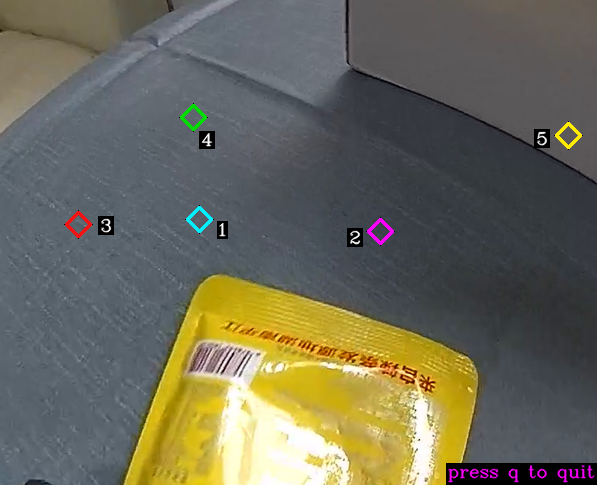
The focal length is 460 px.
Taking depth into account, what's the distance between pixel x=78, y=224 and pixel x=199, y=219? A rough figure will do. 2 inches.
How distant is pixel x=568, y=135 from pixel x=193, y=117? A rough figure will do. 6 inches.
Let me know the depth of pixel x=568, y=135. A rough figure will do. 6 inches.
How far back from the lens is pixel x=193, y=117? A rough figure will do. 7 inches.
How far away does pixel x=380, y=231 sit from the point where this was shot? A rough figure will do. 6 inches.
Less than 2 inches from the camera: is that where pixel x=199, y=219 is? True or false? False.
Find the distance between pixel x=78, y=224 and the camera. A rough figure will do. 6 inches.
